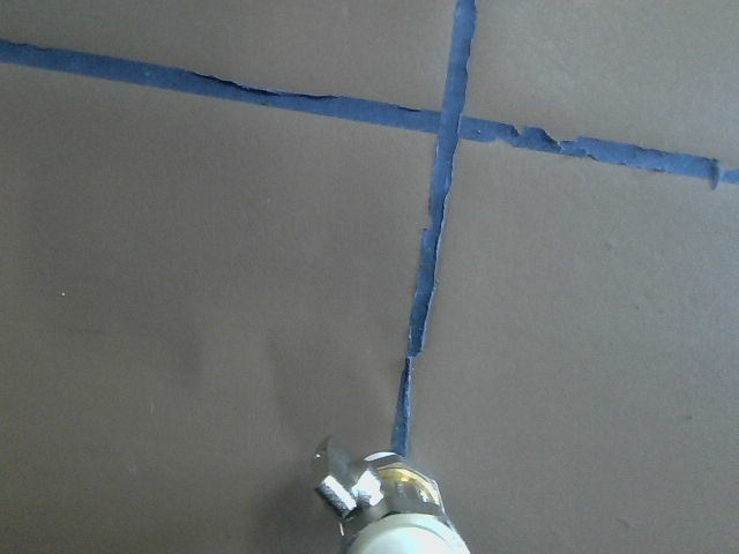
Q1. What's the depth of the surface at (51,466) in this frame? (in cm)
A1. 23.3 cm

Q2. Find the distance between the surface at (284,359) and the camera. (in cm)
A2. 23.9 cm

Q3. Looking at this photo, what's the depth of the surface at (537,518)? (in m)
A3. 0.243 m

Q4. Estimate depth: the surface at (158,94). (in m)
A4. 0.238 m

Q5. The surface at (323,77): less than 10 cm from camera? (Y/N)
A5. N

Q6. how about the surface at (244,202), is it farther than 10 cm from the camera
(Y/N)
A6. Y

